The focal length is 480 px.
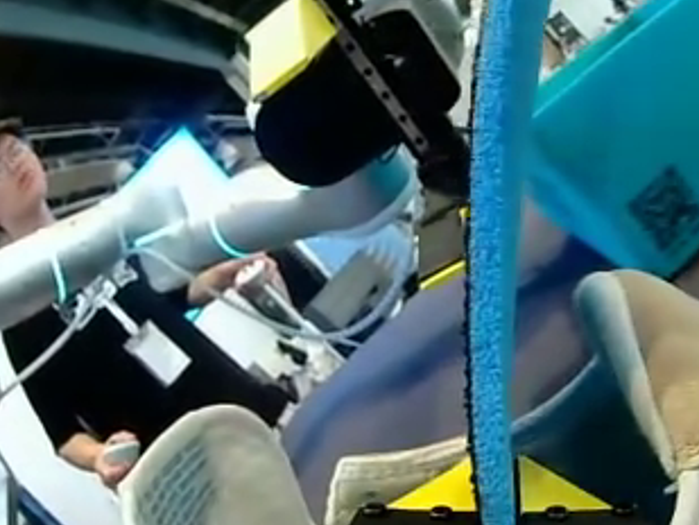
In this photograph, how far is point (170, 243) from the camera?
67.3cm

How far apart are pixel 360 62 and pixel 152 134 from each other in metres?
7.304

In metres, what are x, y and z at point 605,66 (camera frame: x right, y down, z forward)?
(0.141, -0.119, 0.233)

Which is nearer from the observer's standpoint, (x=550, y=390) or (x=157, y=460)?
(x=157, y=460)

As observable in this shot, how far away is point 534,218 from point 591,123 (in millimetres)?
414

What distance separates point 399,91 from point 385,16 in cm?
4.1

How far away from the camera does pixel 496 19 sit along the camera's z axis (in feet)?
0.187

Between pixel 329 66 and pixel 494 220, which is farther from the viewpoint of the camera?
pixel 329 66

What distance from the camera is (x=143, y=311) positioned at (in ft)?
3.018

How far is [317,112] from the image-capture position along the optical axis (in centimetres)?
23.6

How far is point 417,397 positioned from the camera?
49.2cm

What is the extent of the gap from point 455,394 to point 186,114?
7.285m

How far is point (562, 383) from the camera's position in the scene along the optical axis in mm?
281

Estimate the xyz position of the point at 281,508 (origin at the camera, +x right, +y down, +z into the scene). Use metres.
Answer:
(-0.024, 0.070, 0.127)

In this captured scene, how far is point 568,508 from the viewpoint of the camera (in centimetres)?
7.7

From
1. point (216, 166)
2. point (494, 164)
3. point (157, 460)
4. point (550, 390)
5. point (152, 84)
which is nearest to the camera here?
point (494, 164)

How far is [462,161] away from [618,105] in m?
0.107

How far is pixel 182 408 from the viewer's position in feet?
2.883

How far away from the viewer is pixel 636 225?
251 mm

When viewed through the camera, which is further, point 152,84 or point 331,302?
point 152,84

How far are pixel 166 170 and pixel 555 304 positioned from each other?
6.269 feet

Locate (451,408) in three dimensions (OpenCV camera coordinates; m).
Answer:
(0.085, 0.127, 0.395)

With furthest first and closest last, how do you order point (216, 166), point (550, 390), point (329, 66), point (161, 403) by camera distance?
1. point (216, 166)
2. point (161, 403)
3. point (550, 390)
4. point (329, 66)
